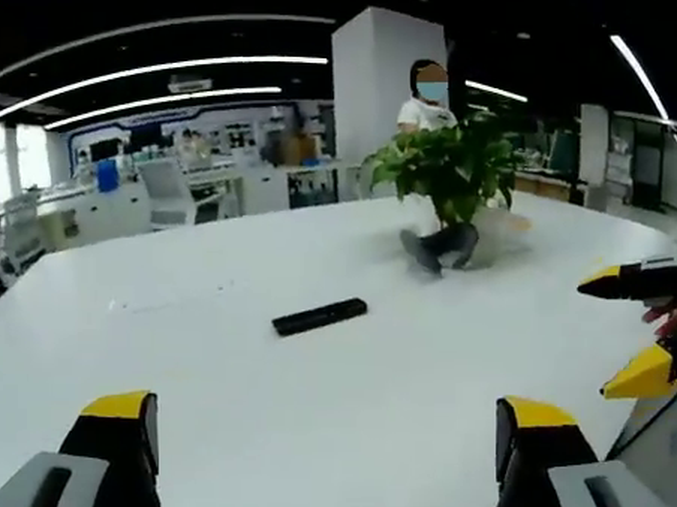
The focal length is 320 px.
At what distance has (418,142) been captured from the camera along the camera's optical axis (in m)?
0.669

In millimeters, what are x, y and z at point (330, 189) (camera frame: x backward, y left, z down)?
(-3593, 93, -738)

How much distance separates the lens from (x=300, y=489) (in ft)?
0.702

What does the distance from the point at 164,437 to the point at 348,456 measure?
18.9 centimetres

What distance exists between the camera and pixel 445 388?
0.324 meters

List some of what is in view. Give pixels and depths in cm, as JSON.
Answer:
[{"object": "green leafy potted plant", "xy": [453, 169], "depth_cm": 60.8}, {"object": "slim black rectangular remote control", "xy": [319, 317], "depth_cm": 46.4}, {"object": "large white round table", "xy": [285, 440], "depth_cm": 26.7}]

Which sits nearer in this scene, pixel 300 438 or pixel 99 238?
pixel 300 438

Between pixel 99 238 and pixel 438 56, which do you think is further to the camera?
pixel 438 56

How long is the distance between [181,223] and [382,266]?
67.50 inches

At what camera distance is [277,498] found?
204 millimetres

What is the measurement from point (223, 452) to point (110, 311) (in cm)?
40.8

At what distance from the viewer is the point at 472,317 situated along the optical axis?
454mm

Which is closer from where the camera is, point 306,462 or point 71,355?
point 306,462

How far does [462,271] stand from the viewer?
610 millimetres

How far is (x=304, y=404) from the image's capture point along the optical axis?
315 mm

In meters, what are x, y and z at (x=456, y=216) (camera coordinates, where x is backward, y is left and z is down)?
(-0.652, -0.255, -0.079)

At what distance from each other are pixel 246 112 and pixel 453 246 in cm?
560.3

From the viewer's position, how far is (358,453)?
0.251 metres
